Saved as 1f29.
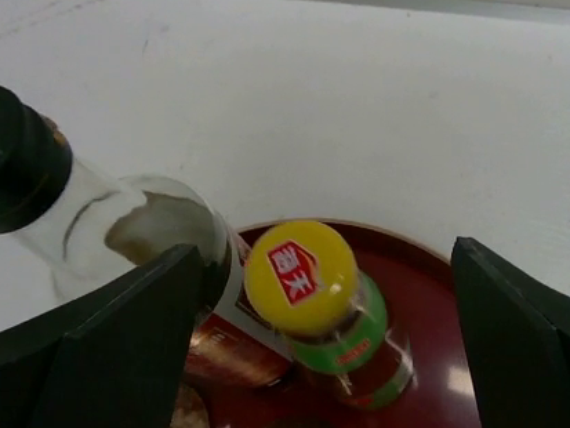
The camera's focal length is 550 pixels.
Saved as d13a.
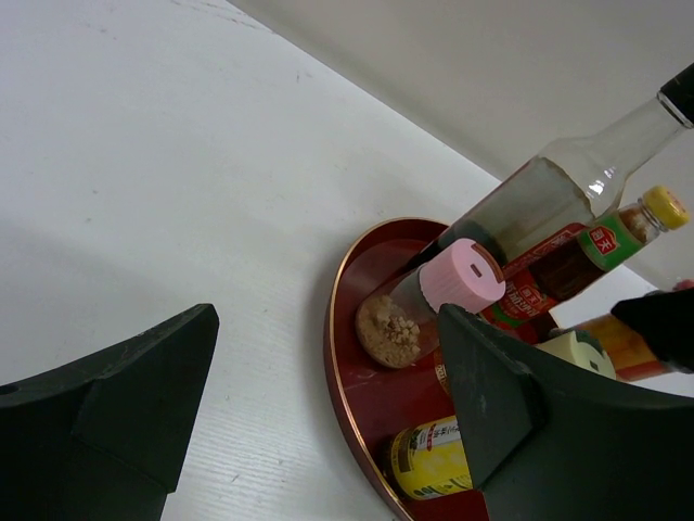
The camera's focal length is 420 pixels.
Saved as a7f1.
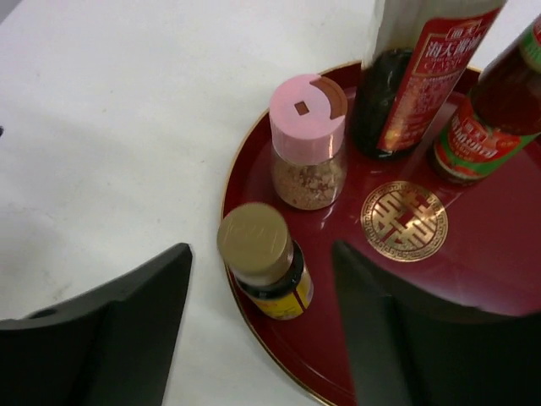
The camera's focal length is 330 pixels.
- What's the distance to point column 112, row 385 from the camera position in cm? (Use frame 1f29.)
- Around 10.0 cm
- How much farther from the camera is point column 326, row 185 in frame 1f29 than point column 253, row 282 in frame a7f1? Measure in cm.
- 21.8 cm
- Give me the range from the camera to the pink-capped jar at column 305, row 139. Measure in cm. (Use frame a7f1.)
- Around 19.0 cm
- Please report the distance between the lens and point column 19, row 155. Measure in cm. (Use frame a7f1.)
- Around 34.1 cm
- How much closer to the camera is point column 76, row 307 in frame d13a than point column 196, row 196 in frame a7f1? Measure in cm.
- 6.5 cm
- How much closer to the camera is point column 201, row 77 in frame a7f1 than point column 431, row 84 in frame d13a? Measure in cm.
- 22.1 cm
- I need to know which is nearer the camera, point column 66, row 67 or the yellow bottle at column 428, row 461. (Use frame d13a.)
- The yellow bottle at column 428, row 461
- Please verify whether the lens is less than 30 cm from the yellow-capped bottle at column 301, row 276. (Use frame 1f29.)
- Yes
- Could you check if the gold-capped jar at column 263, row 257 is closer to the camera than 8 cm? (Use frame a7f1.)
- No
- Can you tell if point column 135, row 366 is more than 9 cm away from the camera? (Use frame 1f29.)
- Yes
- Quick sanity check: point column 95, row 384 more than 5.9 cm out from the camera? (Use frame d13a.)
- Yes
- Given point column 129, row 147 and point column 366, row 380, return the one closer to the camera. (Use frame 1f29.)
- Point column 366, row 380
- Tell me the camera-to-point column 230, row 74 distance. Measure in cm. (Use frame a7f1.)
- Around 34.8 cm
